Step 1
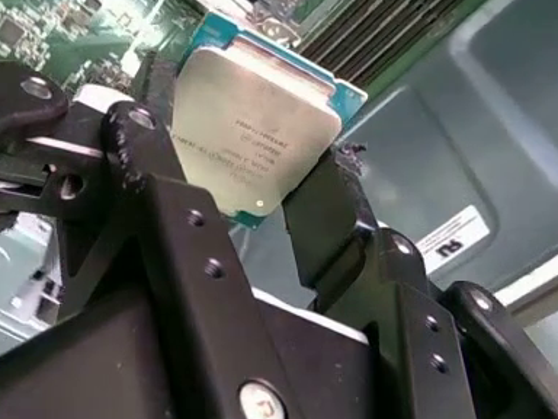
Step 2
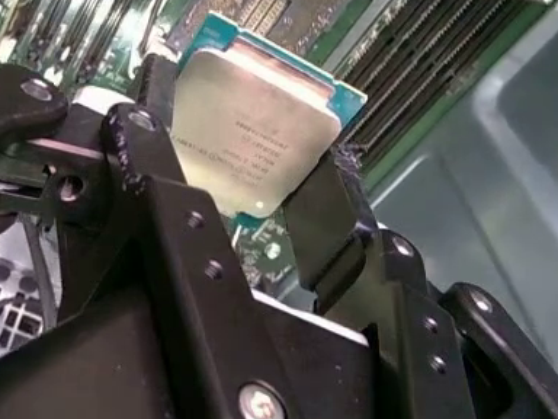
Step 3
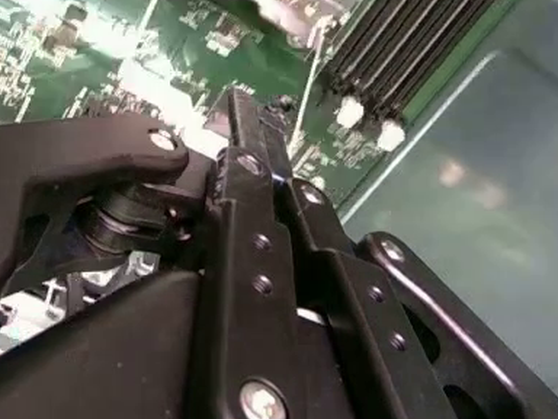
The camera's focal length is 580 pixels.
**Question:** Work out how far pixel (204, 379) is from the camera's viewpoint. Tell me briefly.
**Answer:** Somewhere near 6.6cm.

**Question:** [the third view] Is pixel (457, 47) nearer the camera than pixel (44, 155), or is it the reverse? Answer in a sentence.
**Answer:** That's pixel (44, 155).

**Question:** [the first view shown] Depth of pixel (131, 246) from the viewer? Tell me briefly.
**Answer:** Somewhere near 8.8cm.

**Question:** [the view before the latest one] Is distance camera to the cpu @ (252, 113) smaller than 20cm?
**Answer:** Yes.

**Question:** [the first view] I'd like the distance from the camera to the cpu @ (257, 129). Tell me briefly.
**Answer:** Approximately 14.3cm.

